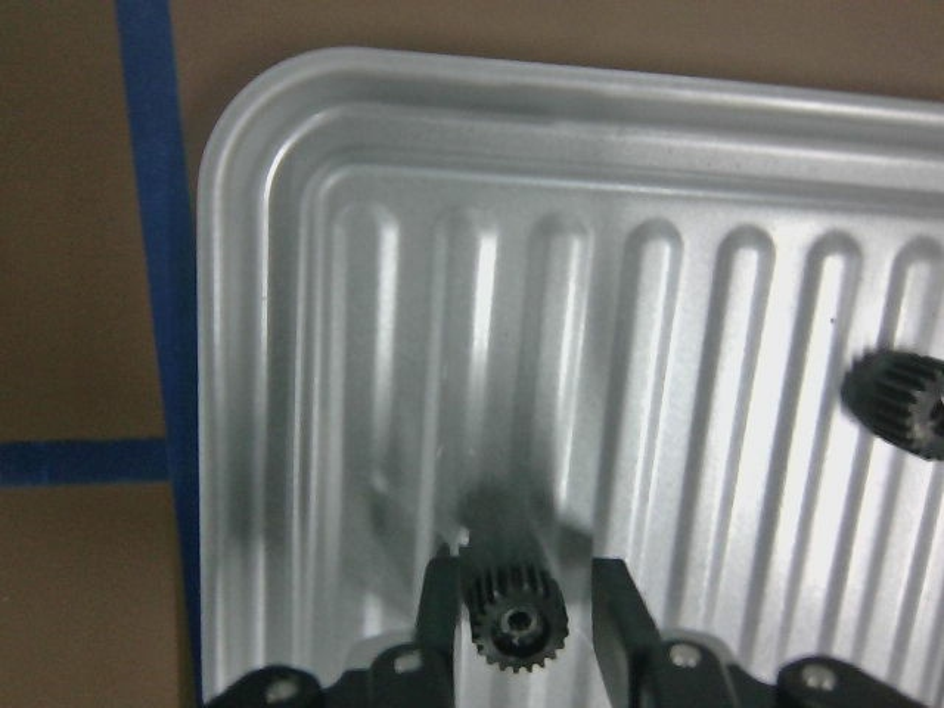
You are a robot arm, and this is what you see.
(1) Which way, left or right, should the view swing so the shot moves off the small dark toothed bearing gear at pixel [893, 390] and onto the small black toothed bearing gear at pixel [516, 601]?
Solution: Left
(2) To get the small black toothed bearing gear at pixel [516, 601] sliding away from the small dark toothed bearing gear at pixel [893, 390], which side of it do I hit, right or left, camera view?
Solution: Right
